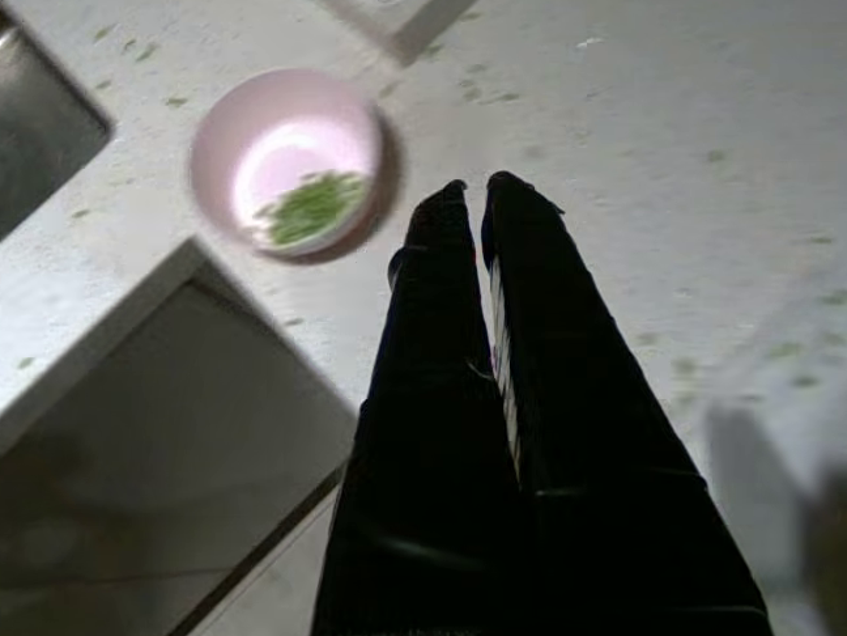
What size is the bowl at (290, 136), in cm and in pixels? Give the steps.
Physical size ≈ 11.5 cm
Opposite edges: (260, 248), (309, 69)
Size in the image = √((309 - 260)² + (248 - 69)²) = 186 px
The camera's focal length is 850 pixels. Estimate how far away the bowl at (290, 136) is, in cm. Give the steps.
Distance from the camera = focal length × physical size / size in the image = 850 × 11.5 / 186 = 52.6 cm
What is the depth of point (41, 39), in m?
0.62
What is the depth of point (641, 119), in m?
0.52
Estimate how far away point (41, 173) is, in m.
0.84
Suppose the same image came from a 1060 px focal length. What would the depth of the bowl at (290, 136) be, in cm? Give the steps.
Distance from the camera = focal length × physical size / size in the image = 1060 × 11.5 / 186 = 65.5 cm
